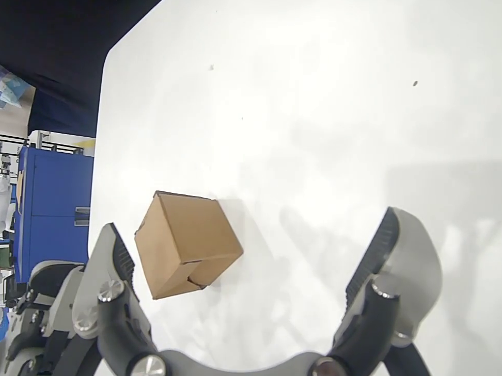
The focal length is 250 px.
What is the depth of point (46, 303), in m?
0.201
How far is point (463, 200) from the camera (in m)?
0.154
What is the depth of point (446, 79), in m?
0.162
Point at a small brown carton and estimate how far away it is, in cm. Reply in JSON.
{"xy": [187, 250], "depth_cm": 23.3}
